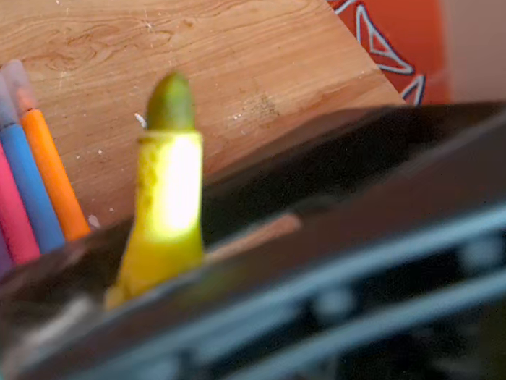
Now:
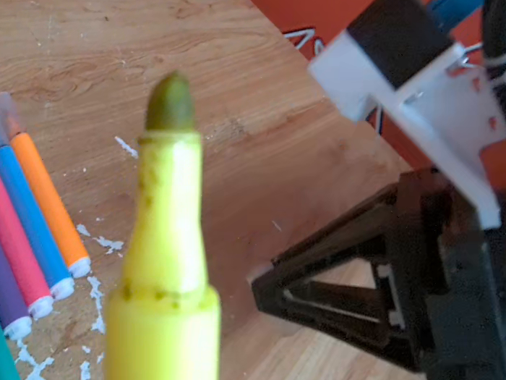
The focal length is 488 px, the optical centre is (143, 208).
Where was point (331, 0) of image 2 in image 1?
out of view
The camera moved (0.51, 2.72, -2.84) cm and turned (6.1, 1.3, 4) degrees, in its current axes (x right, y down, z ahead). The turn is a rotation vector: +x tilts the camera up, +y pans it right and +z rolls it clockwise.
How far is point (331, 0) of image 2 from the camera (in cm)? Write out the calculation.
Match in image 1: out of view, so can't triangulate
Depth: about 68.1 cm
